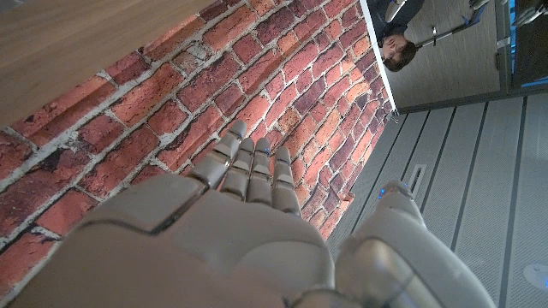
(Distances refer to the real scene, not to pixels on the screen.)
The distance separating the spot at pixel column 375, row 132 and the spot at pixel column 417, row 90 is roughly 156 cm.
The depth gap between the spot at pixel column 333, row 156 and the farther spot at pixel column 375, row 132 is 19 cm.
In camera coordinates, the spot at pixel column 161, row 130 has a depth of 49 cm.
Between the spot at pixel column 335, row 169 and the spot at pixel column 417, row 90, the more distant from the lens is the spot at pixel column 417, row 90.
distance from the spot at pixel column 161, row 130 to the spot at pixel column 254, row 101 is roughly 26 cm
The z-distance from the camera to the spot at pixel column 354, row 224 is 158 cm.
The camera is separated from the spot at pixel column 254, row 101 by 58 cm.
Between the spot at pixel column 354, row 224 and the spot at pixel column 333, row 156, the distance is 99 cm.
